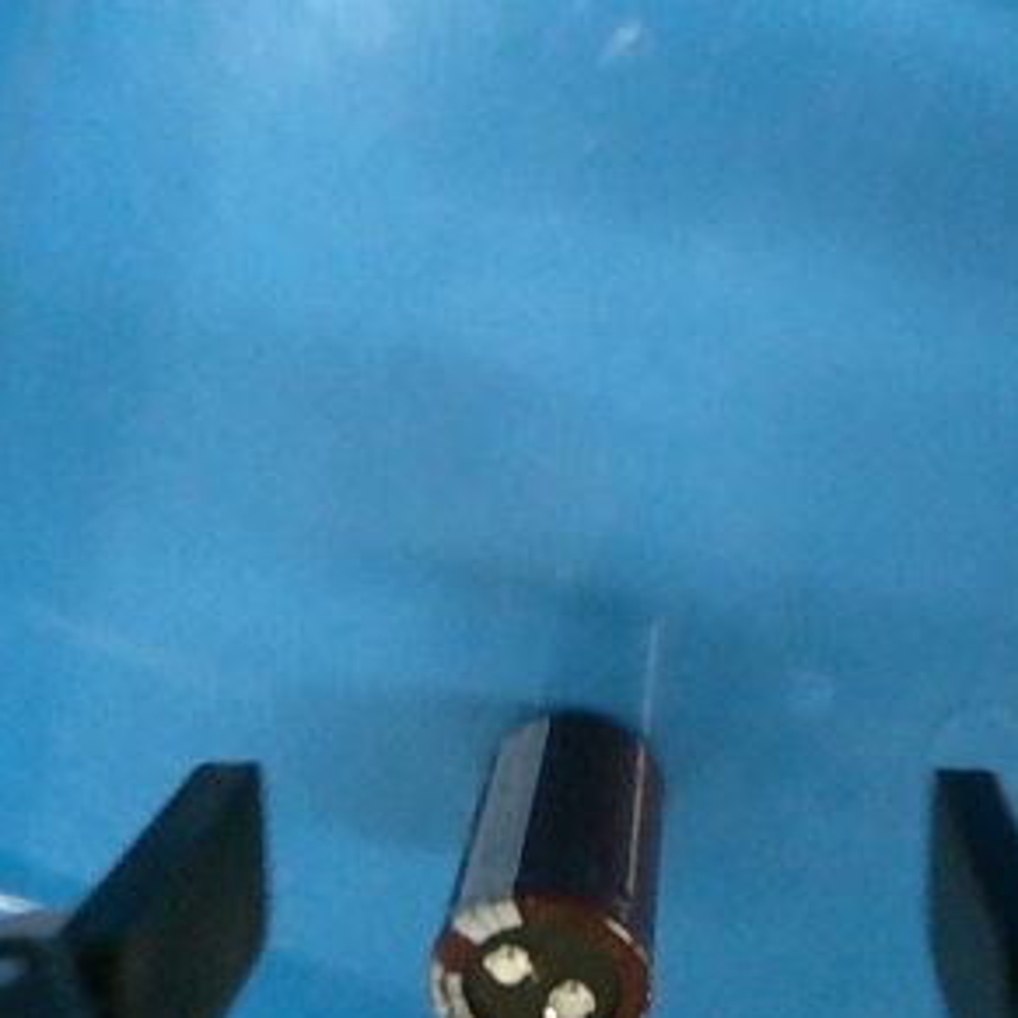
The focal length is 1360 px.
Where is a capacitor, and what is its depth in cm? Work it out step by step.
Location: (540, 981)
Edge pixels: (457, 886), (656, 897)
Size in pixels = sqrt((656 - 457)^2 + (897 - 886)^2) = 199 px
Physical size ≈ 2.8 cm
Depth = focal length * physical size / size in pixels = 1360 * 2.8 / 199 = 19.1 cm
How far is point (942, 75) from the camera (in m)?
0.191
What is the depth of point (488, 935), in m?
0.178
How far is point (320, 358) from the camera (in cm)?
20.5
